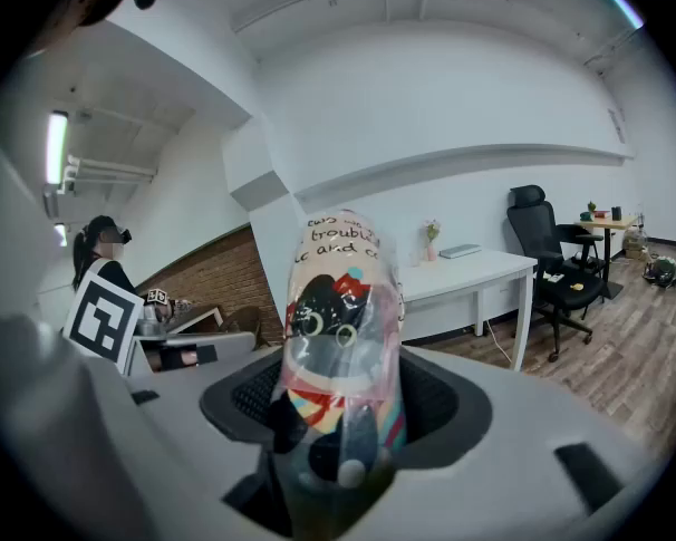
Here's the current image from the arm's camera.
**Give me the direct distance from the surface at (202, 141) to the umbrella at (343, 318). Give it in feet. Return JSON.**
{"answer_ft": 7.7}

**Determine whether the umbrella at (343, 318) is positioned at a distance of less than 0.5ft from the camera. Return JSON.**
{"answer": true}

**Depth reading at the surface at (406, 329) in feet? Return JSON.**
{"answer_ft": 4.4}

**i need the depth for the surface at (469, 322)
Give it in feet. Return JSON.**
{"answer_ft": 4.0}

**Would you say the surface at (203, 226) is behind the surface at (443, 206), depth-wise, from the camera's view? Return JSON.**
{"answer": true}

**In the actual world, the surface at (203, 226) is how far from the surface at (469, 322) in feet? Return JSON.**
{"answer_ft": 8.9}

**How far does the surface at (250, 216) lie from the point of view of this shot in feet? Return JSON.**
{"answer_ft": 4.2}

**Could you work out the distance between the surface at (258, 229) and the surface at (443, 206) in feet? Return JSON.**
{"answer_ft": 4.8}

